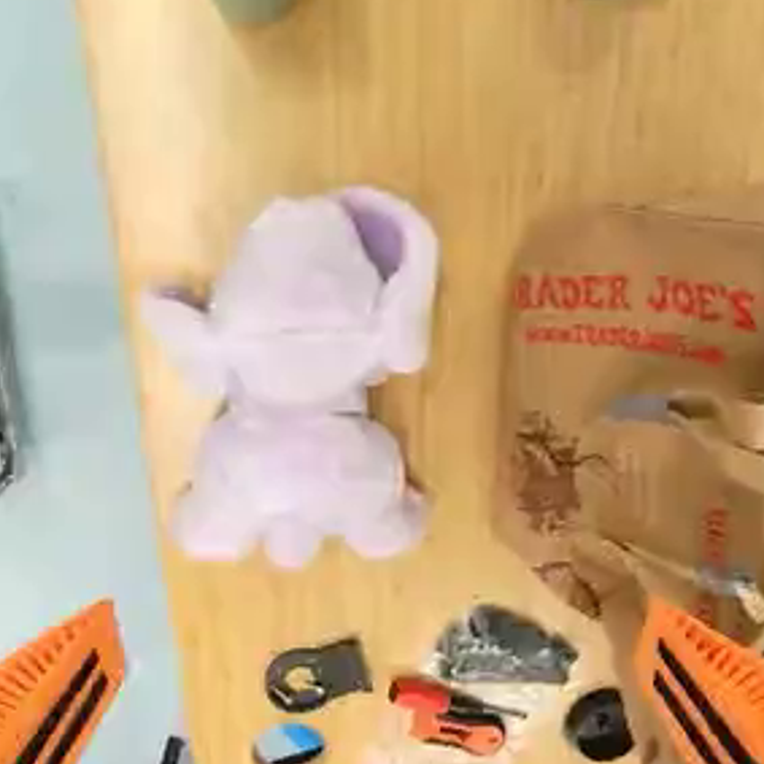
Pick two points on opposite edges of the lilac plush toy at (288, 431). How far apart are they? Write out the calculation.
True size ≈ 24.7 cm
Endpoints: (288, 201), (288, 565)
Size in pixels = 565 - 201 = 364 px
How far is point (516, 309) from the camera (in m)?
0.500
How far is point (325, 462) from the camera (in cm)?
45.5
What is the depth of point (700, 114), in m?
0.500
